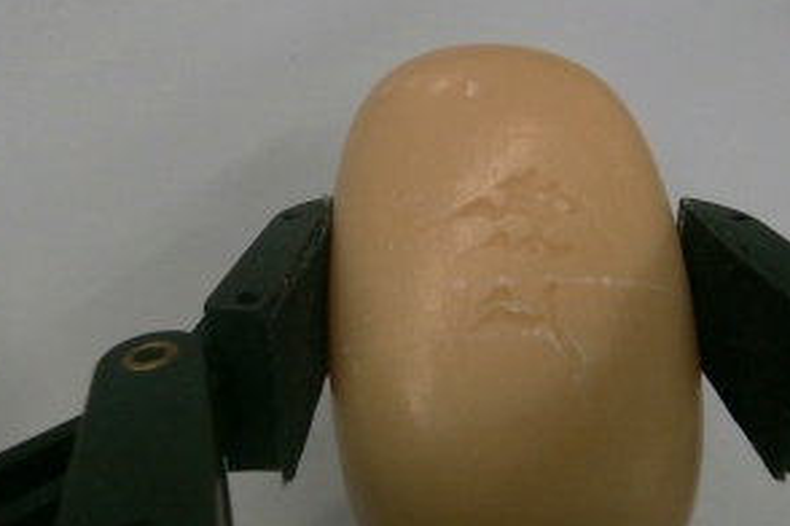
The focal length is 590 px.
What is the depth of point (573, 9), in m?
0.205
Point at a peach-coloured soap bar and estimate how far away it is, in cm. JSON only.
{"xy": [514, 360], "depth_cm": 7.5}
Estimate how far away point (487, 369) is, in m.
0.075
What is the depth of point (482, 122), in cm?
8.9
